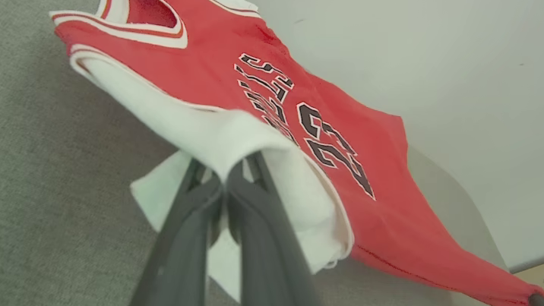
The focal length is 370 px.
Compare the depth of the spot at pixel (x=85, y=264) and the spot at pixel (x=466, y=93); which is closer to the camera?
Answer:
the spot at pixel (x=85, y=264)
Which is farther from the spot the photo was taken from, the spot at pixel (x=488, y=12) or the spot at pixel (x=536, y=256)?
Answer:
the spot at pixel (x=536, y=256)
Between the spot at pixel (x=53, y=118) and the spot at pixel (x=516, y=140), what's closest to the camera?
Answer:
the spot at pixel (x=53, y=118)
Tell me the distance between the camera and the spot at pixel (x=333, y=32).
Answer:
640 millimetres
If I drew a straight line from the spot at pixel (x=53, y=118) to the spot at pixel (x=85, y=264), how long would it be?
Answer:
80 millimetres
